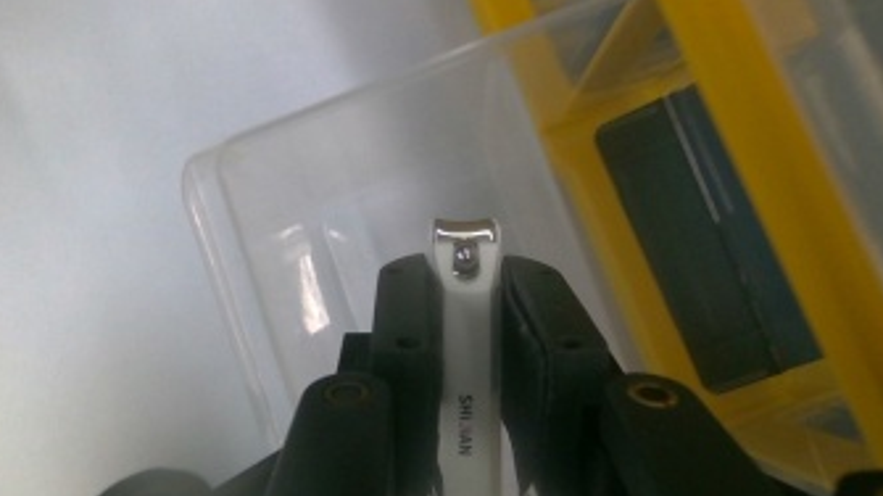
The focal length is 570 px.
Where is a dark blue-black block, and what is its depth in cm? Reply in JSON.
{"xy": [699, 236], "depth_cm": 19.5}
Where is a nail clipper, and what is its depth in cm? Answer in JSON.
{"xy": [465, 349], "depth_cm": 8.7}
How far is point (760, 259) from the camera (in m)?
0.190
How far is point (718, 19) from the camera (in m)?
0.105
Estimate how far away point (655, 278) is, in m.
0.195
